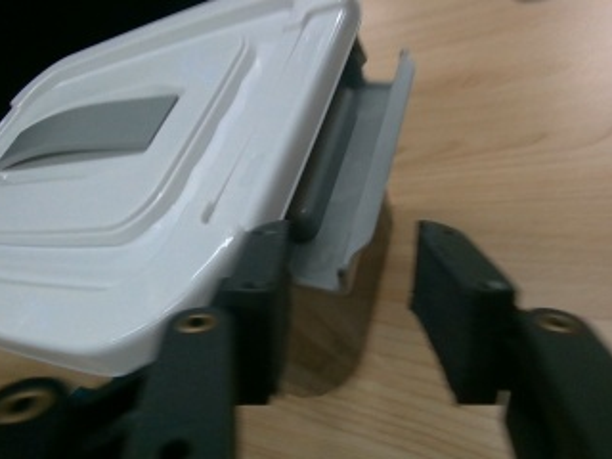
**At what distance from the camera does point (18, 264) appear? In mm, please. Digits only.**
164

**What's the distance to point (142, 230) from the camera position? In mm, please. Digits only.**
132

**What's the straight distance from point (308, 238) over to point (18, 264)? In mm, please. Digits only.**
121

